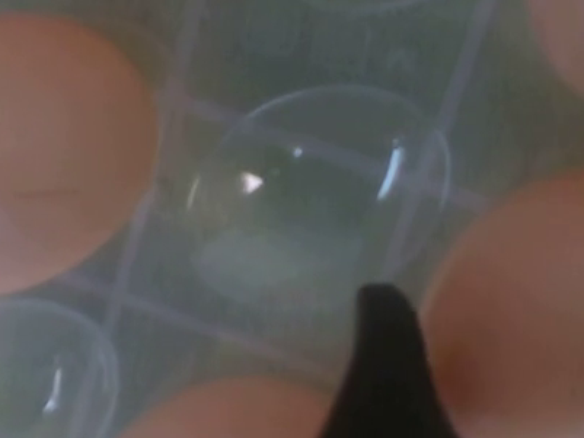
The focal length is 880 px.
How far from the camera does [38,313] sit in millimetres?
171

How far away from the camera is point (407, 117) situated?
0.15 m

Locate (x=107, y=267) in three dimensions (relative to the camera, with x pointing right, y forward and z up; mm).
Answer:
(-35, 166, -9)

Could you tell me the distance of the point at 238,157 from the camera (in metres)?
0.16

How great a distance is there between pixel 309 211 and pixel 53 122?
4.8 centimetres

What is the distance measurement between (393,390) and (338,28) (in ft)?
0.26

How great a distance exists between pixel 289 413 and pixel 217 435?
0.01 meters

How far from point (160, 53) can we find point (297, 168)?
0.104 ft

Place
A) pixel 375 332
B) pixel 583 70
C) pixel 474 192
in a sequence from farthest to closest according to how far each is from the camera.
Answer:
pixel 474 192, pixel 583 70, pixel 375 332

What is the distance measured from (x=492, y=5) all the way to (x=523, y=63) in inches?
0.41

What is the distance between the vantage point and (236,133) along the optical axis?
0.16 meters

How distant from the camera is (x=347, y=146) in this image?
151 mm

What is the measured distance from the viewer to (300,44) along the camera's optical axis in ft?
0.49

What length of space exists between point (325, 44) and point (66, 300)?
0.231ft

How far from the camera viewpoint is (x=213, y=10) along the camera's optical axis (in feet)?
0.49

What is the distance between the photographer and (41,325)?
17.2 cm

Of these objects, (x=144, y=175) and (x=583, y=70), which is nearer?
(x=583, y=70)

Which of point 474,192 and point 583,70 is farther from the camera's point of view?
point 474,192

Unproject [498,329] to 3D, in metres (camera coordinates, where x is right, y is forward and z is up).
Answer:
(0.027, 0.119, -0.015)

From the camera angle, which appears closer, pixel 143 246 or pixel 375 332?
pixel 375 332

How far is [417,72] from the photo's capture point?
0.479 feet

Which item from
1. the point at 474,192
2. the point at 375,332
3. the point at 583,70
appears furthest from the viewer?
the point at 474,192

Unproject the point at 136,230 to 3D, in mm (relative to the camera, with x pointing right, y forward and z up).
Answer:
(-29, 163, -2)
